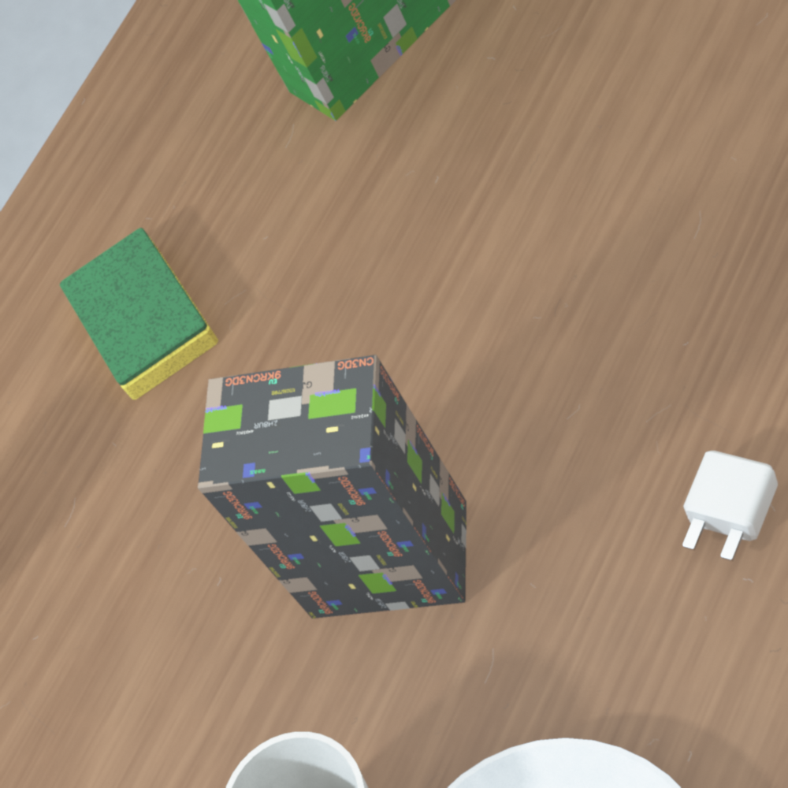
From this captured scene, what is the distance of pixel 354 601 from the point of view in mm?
1012

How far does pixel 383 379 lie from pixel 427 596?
15.3 cm

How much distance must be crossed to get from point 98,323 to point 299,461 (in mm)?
328

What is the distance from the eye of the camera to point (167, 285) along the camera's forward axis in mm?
1168

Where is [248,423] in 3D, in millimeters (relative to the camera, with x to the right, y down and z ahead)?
(-74, 15, 909)

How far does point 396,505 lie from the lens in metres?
0.909

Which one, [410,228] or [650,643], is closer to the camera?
[650,643]

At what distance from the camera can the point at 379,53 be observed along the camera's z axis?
1.224 m

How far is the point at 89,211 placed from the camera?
4.134 feet

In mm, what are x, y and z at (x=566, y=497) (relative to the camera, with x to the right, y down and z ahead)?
(99, 60, 1024)

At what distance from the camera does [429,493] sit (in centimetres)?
96.7

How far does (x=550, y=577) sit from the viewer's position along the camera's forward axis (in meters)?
1.001

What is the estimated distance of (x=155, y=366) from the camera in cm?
114.6

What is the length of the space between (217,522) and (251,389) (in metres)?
0.193

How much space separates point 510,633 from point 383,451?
0.518 ft

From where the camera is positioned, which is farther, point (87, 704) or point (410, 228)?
point (410, 228)

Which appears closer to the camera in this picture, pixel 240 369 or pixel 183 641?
pixel 183 641
